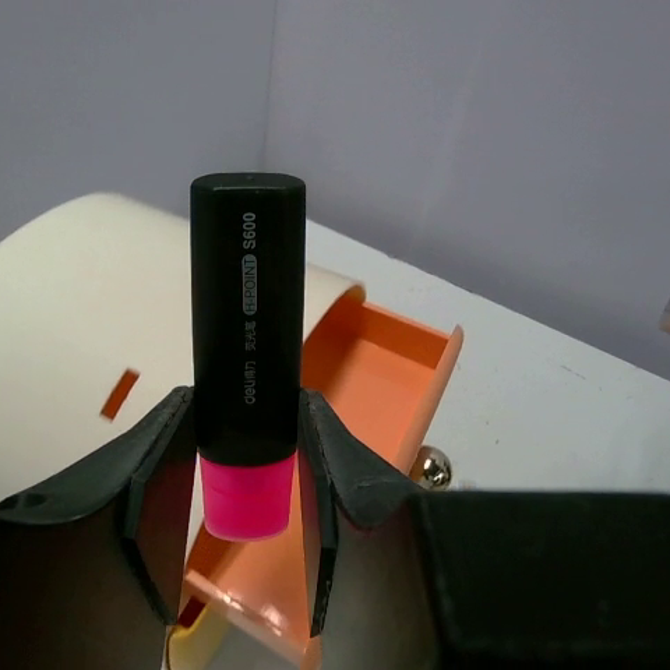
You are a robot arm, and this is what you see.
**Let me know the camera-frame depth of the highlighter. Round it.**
11 cm

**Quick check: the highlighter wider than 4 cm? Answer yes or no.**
No

